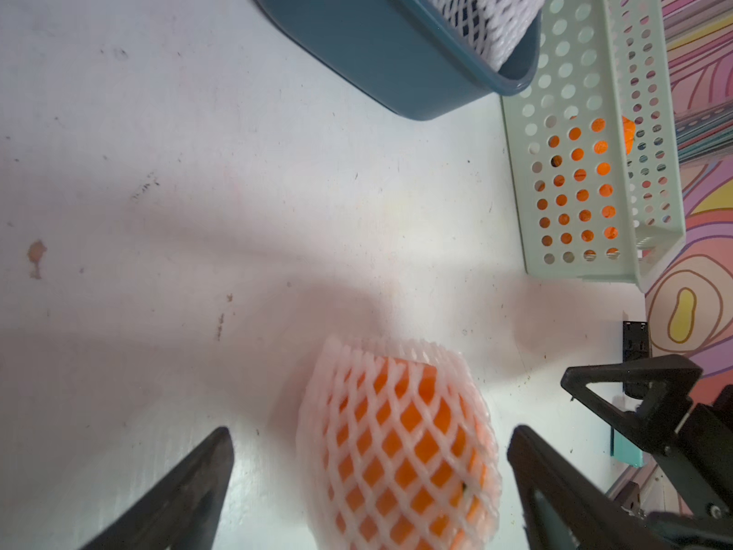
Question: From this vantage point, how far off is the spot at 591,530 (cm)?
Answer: About 6.2 centimetres.

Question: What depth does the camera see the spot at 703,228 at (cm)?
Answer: About 53.5 centimetres.

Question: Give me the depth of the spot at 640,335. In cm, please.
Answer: About 44.4 centimetres.

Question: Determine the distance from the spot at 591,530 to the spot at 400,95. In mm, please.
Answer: About 172 millimetres.

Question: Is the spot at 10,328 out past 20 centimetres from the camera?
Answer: No.

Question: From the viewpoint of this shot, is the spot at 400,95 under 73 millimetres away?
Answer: No.

